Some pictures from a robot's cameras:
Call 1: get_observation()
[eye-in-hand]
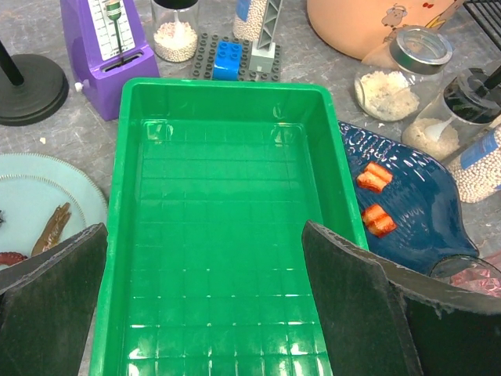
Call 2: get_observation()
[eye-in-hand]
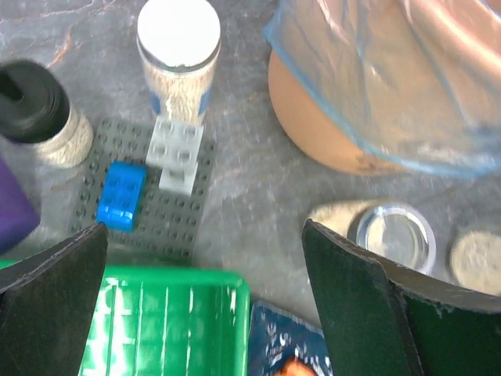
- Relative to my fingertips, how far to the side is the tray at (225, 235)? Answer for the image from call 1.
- 0.8 inches to the right
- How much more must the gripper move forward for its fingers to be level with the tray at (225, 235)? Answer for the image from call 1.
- 4.7 inches
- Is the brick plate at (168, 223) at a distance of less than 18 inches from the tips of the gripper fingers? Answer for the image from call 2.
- yes
